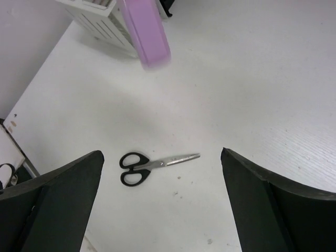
Of the spot at pixel (119, 64) and the scissors at (152, 165), the one in front from the camera's view is the scissors at (152, 165).
Of the white organizer at (99, 21) and the spot at pixel (84, 119), the one in front from the camera's view is the white organizer at (99, 21).
Of the spot at pixel (99, 157) and the spot at pixel (18, 211), the one in front from the camera's view is the spot at pixel (18, 211).
Of the spot at pixel (210, 105) and the spot at pixel (285, 119), the one in front from the camera's view is the spot at pixel (285, 119).
